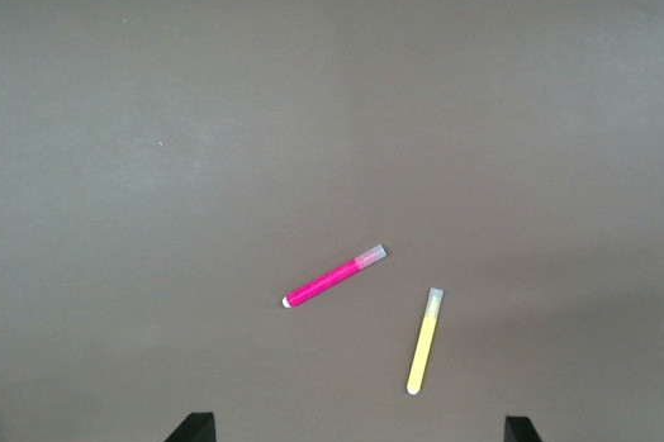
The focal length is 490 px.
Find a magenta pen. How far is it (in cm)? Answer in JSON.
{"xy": [375, 253], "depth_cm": 57.6}
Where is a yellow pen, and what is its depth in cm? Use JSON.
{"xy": [435, 298], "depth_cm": 58.5}
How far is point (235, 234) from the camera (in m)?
0.564
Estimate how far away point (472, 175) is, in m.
0.571
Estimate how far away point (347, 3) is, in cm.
53.7
